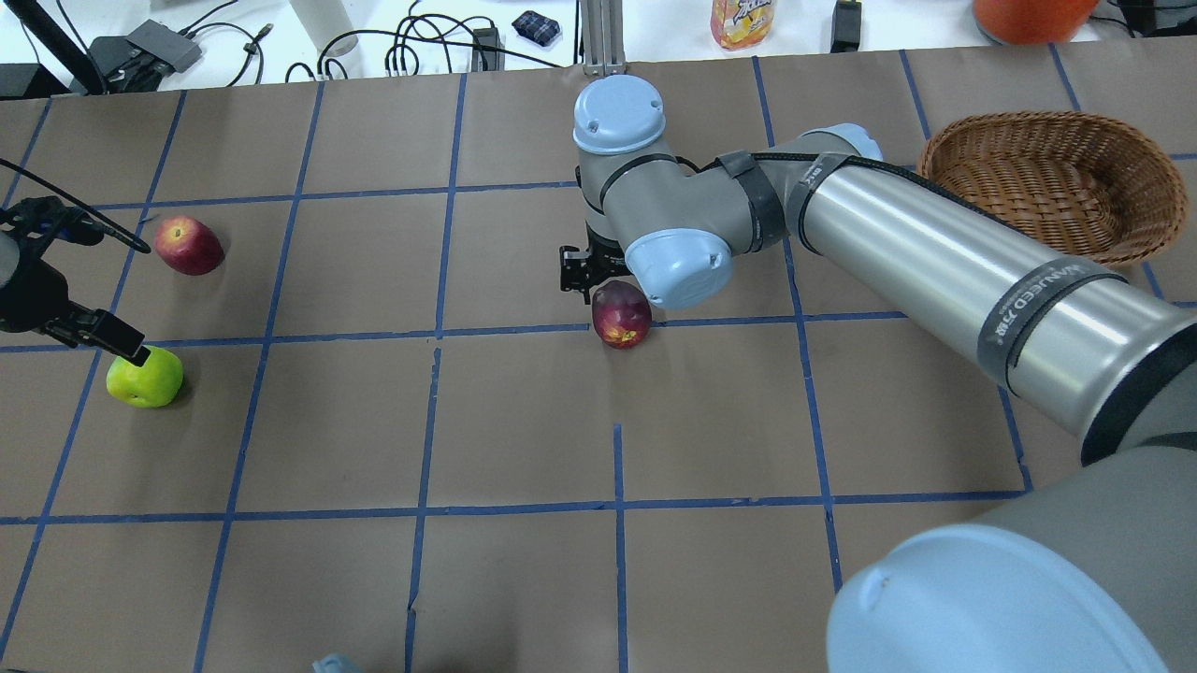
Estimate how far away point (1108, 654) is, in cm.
17.7
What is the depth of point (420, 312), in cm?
90.7
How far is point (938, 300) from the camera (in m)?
0.38
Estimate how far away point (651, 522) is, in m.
0.77
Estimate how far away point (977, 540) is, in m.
0.22
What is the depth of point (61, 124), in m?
1.10
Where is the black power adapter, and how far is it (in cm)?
(845, 35), 115.2 cm
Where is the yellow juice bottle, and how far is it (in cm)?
(735, 24), 114.4 cm
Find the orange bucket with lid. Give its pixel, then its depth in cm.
(1011, 21), 110.5 cm
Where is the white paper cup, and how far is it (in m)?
(324, 21), 1.167 m
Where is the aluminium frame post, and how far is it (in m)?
(603, 50), 1.025 m
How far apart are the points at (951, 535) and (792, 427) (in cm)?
59.9
